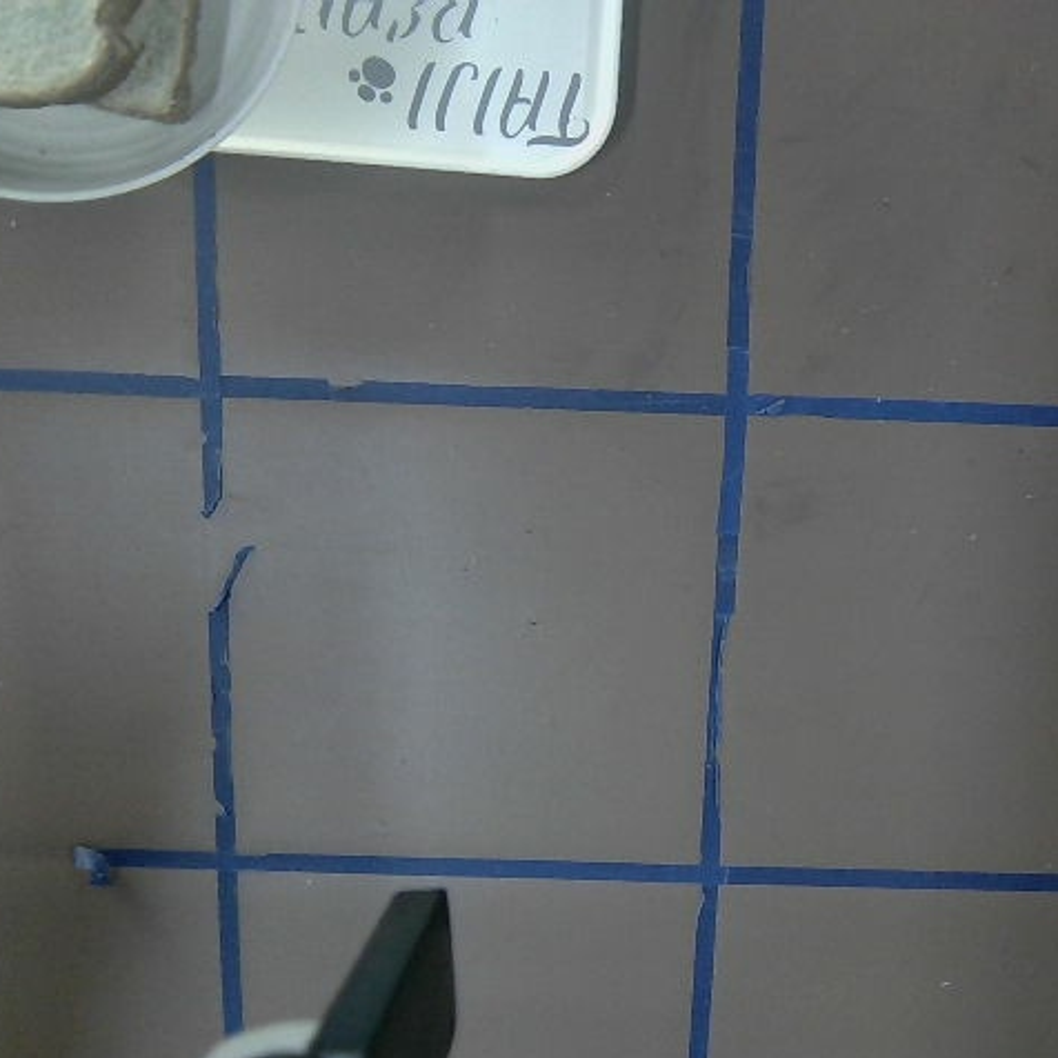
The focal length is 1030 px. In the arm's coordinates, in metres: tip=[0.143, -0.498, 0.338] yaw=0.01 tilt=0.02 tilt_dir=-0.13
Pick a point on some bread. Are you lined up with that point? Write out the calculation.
Bread: at (38, 54)
Where the gripper would land: (695, 573)
Offset right in the image ~ -0.215 m
Offset up in the image ~ 0.198 m
Image right, in the arm's axes = (cos(yaw), sin(yaw)) = (cos(0.01), sin(0.01)) = (1.000, 0.010)
Image up, in the arm's axes = (-sin(yaw), cos(yaw)) = (-0.010, 1.000)
Move = offset right * image right + offset up * image up = -0.215 * (1.000, 0.010) + 0.198 * (-0.010, 1.000) = (-0.217, 0.196) m
Goal = tip + move = (0.143, -0.498) + (-0.217, 0.196) = (-0.074, -0.302) m
Distance to move = sqrt((-0.217)**2 + 0.196**2) = 0.292 m
Lined up (within 0.02 m)? 0.292 >= 0.02, so no
